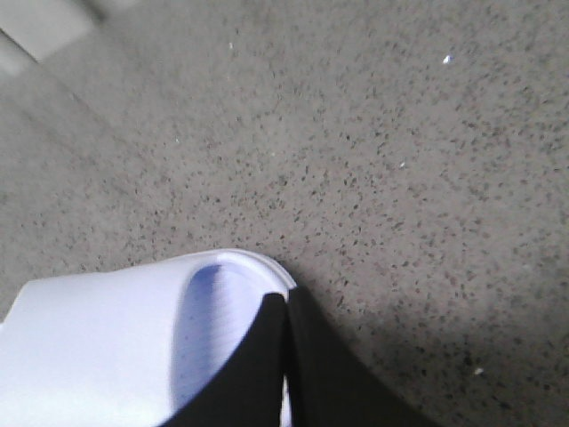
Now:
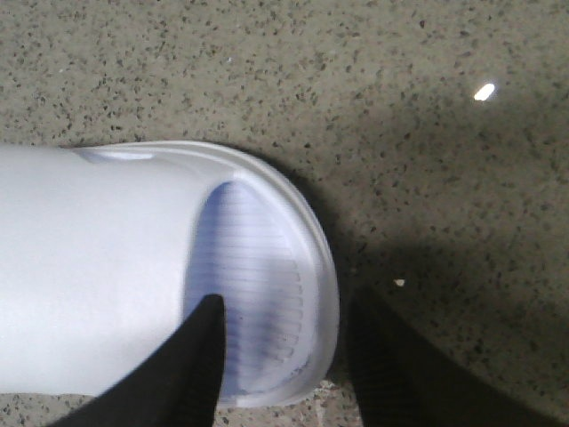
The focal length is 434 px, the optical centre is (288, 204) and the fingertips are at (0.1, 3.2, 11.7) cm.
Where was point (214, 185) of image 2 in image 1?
[201, 266]
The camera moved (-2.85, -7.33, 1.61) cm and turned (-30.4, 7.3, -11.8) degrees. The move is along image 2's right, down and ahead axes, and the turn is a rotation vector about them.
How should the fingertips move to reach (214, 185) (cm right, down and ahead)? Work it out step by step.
Match in image 1: (201, 266)
Lens distortion: small
Without the rotation = (201, 266) rotated by (30.4, -7.3, 11.8) degrees = (144, -4)
Parallax in y = -4 − 185 = -189 px
Pixels from centre = -4 − 204 = -208 px
Depth = (focal length × move down − pixels from centre × move ahead) / parallax = (434 × (-7.33) − (-208) × 1.61) / (-189) = (-3181.22 − (-334.88)) / (-189) = -2846.34 / (-189) = 15.1 cm
Right of the camera = (x − centre x) × depth / focal length = (214 − 288) × 15.1 / 434 = -2.6 cm
Down from the camera = (y − centre y) × depth / focal length = (185 − 204) × 15.1 / 434 = -0.7 cm
Offset = (right, down, depth) − fingertips = (-2.6, -0.7, 15.1) − (0.1, 3.2, 11.7) = (-2.7, -3.9, 3.4) cm
Would closing now pinch that exact spot? no
